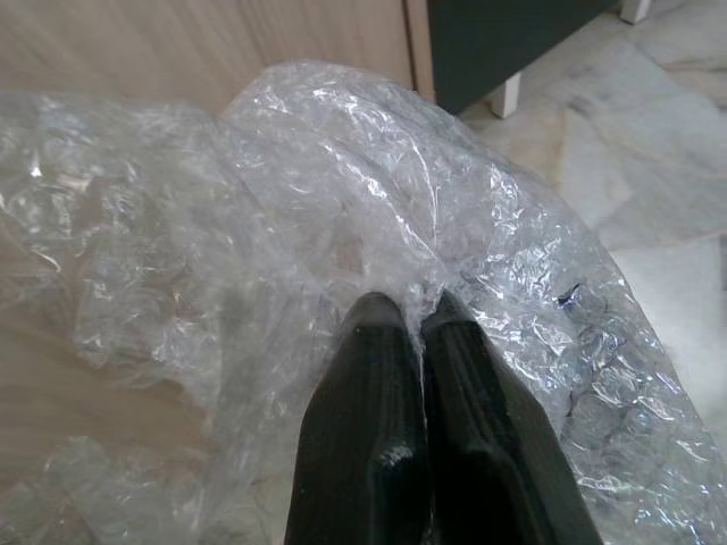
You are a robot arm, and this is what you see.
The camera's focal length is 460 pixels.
Please compare the point at (427, 59) and the point at (267, 119) and say which is nearer to the camera. The point at (267, 119)
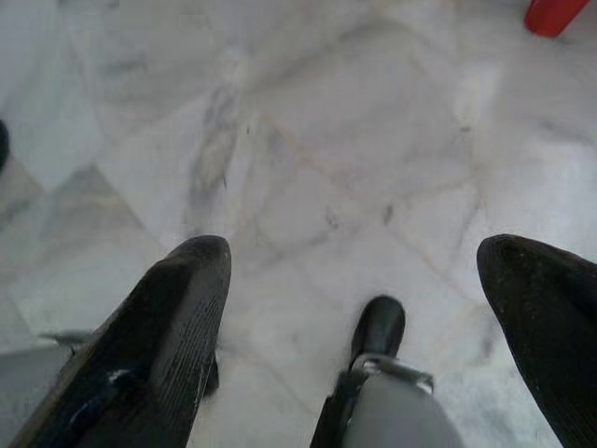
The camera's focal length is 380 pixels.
Please compare the point at (148, 93) and the point at (396, 125) and say which is nearer to the camera. The point at (396, 125)
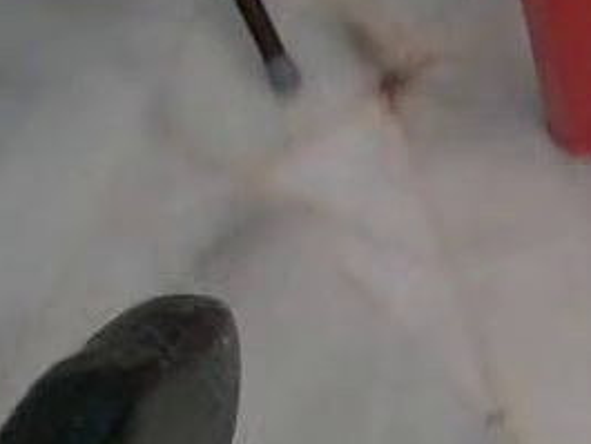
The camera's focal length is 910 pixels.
Please compare the point at (43, 389) and the point at (580, 235) and say which is nearer to the camera. The point at (43, 389)
